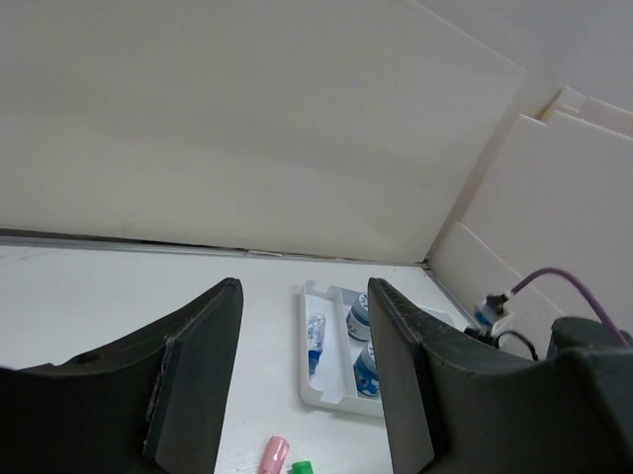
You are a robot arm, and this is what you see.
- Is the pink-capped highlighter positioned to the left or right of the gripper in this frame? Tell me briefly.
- The side of the gripper that the pink-capped highlighter is on is the left.
